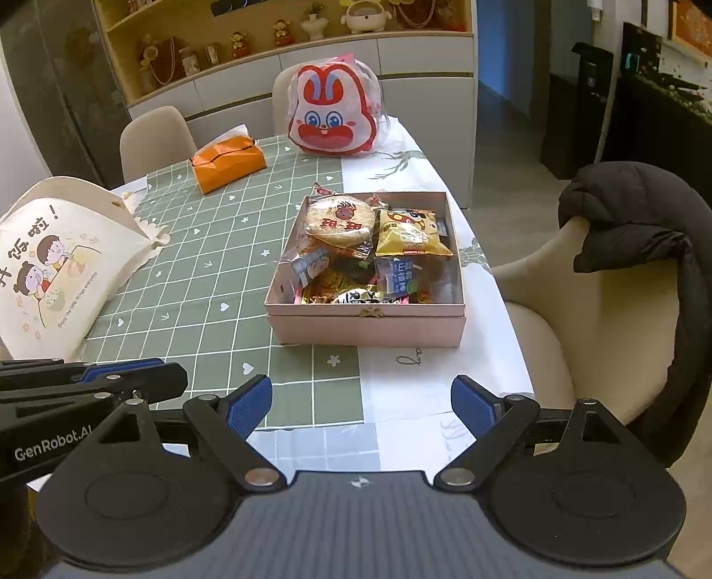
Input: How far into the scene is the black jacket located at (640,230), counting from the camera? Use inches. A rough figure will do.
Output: roughly 15 in
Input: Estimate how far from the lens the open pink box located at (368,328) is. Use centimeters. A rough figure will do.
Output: roughly 33 cm
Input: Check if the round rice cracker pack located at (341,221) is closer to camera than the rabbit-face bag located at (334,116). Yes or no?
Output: yes
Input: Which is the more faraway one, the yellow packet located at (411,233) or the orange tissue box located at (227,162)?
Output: the orange tissue box
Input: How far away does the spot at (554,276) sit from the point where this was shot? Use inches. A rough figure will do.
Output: roughly 25 in
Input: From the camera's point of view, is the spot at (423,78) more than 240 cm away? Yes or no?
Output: no
